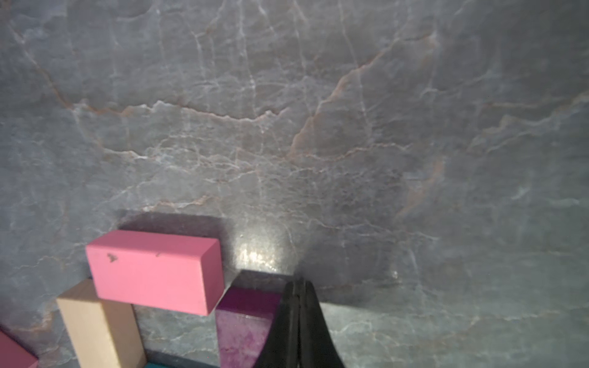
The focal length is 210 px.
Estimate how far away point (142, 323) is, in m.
0.122
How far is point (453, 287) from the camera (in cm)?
8.5
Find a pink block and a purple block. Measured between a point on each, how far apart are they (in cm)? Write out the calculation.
Pink block: at (162, 271), depth: about 9.1 cm
Purple block: at (246, 308), depth: about 9.2 cm
Gap across the image: about 4.0 cm
Depth gap = 9.2 - 9.1 = 0.1 cm
Straight-line distance = sqrt(gap across the image^2 + depth gap^2) = sqrt(4.0^2 + 0.1^2) = 4.0 cm
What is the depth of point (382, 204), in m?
0.082
